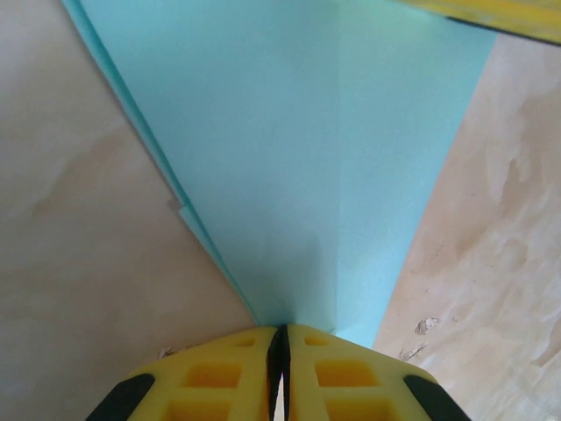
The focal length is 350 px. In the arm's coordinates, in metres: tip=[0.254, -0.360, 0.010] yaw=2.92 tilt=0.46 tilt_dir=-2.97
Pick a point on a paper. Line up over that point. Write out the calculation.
Paper: at (296, 122)
Going straight down, the gripper lands at: (277, 339)
Error right in the image: about 0.003 m
Error up in the image: about 0.057 m
Image right, in the arm's axes = (cos(yaw), sin(yaw)) = (cos(2.92), sin(2.92)) = (-0.976, 0.220)
Image up, in the arm's axes = (-sin(yaw), cos(yaw)) = (-0.220, -0.976)
Move = error right * image right + error up * image up = 0.003 * (-0.976, 0.220) + 0.057 * (-0.220, -0.976) = (-0.015, -0.055) m
Target = tip + move = (0.254, -0.360) + (-0.015, -0.055) = (0.239, -0.415) m
Length of the move = sqrt((-0.015)^2 + (-0.055)^2) = 0.057 m
Lined up before moving (within 0.02 m)? 0.057 >= 0.02, so no
